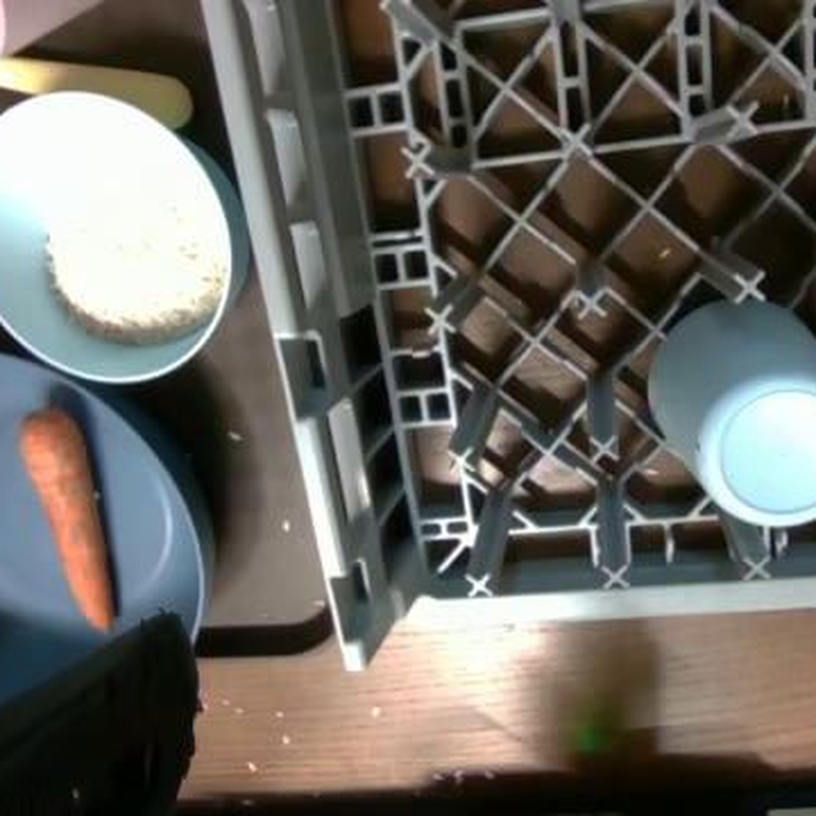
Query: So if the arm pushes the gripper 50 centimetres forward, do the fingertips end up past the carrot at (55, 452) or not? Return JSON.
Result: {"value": true}
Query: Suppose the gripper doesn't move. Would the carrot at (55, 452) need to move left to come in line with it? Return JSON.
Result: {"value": false}
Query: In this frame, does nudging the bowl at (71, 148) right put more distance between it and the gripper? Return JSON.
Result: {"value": false}
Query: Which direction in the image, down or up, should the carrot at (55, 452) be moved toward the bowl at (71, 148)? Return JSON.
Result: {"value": "up"}
